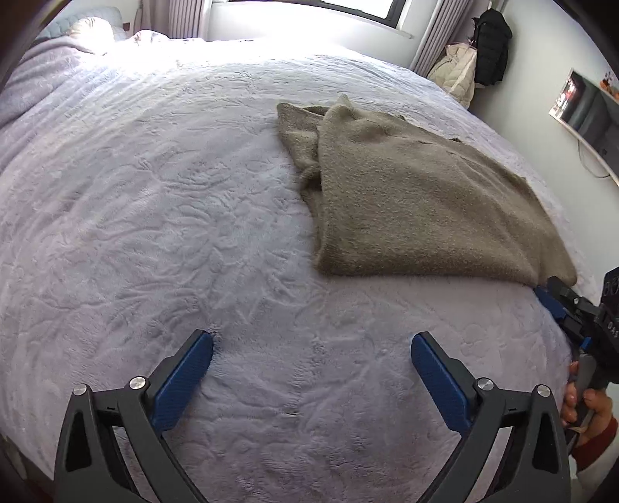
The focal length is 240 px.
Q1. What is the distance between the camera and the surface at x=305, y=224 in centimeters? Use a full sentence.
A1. The camera is separated from the surface at x=305, y=224 by 15.4 centimetres.

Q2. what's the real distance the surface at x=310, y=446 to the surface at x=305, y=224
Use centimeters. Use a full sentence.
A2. Taking depth into account, the surface at x=310, y=446 and the surface at x=305, y=224 are 12.8 centimetres apart.

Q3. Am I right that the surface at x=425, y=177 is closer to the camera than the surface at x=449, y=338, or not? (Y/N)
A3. N.

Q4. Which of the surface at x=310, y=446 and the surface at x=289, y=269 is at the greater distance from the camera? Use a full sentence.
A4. For the surface at x=310, y=446 versus the surface at x=289, y=269, the deeper object is the surface at x=289, y=269.

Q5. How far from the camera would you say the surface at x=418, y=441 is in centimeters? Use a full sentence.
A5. The camera sees the surface at x=418, y=441 at a depth of 8.6 centimetres.

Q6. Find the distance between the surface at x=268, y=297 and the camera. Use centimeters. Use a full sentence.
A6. The surface at x=268, y=297 sits 11.9 centimetres from the camera.

